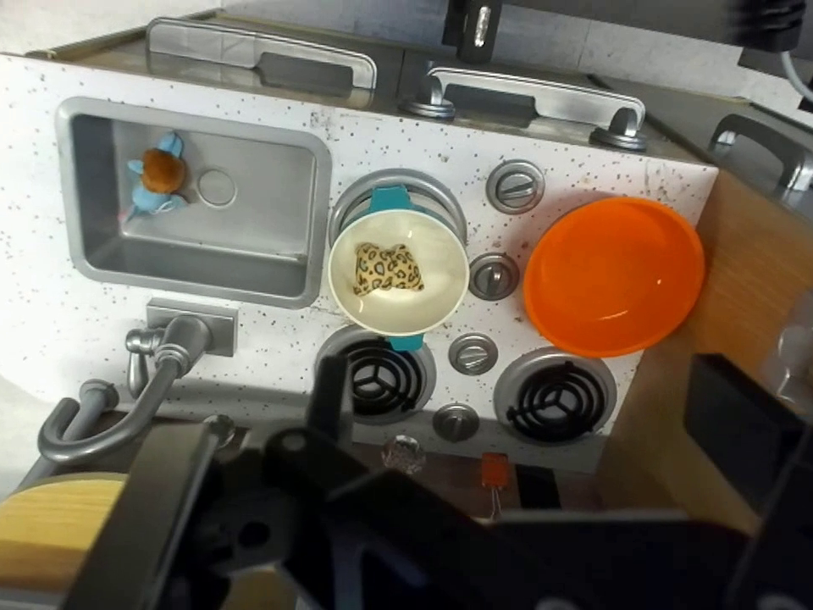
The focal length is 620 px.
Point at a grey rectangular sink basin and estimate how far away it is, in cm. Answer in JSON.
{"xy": [233, 248], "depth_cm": 67.6}
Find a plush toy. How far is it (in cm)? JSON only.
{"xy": [162, 168], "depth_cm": 60.1}
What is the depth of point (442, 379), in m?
0.687
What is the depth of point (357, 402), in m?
0.695
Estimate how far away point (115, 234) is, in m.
0.647
